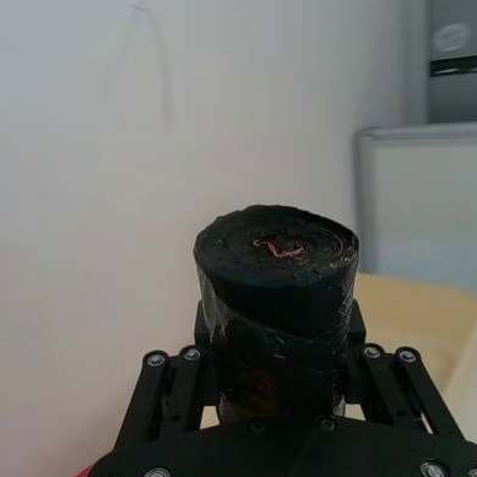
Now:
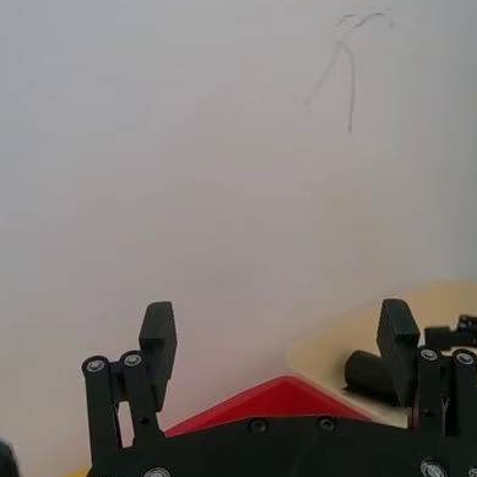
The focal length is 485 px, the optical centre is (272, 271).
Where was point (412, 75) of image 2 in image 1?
[241, 44]
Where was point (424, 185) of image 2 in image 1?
[273, 167]
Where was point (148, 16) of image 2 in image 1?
out of view
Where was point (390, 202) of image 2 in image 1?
[237, 191]
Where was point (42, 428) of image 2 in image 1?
out of view
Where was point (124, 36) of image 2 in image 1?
out of view
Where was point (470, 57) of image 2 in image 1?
[302, 20]
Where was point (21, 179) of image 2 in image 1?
out of view
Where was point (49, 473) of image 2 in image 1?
out of view
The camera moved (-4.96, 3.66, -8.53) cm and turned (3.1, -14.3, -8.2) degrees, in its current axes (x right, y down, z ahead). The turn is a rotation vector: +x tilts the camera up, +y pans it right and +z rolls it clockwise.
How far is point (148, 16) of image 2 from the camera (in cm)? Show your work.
Match in image 1: out of view, so can't triangulate
Depth ≈ 42.9 cm
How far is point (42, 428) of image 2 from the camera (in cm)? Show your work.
Match in image 1: out of view, so can't triangulate
Depth ≈ 42.0 cm
